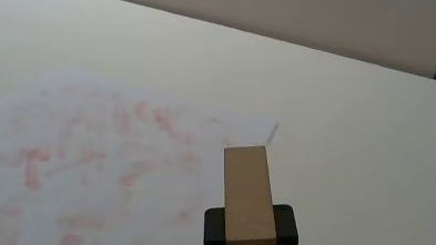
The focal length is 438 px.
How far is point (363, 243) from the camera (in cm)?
26.3
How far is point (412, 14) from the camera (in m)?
0.449
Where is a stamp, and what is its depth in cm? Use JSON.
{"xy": [251, 199], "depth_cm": 16.1}
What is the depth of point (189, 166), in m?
0.297
